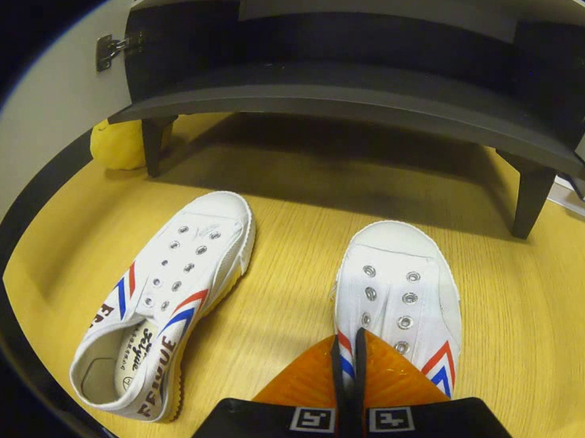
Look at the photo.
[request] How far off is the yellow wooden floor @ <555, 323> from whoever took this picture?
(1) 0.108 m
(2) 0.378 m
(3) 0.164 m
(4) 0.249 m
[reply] 1
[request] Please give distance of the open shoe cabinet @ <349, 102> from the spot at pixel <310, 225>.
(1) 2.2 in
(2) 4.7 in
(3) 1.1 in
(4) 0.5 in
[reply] 2
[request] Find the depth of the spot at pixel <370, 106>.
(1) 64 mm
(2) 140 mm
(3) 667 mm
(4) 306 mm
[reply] 2
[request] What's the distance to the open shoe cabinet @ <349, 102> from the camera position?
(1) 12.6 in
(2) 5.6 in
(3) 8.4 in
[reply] 2
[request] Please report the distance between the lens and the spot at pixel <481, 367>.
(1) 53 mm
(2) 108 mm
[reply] 2
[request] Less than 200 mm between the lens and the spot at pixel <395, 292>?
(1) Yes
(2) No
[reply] 1
